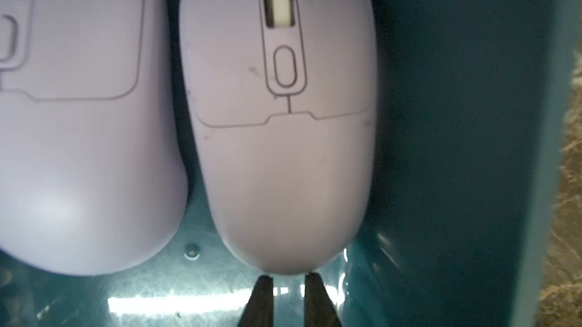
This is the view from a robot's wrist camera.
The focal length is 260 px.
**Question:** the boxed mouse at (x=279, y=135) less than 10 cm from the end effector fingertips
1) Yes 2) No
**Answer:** 1

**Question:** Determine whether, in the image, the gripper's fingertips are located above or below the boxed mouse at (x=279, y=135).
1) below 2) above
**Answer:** 1

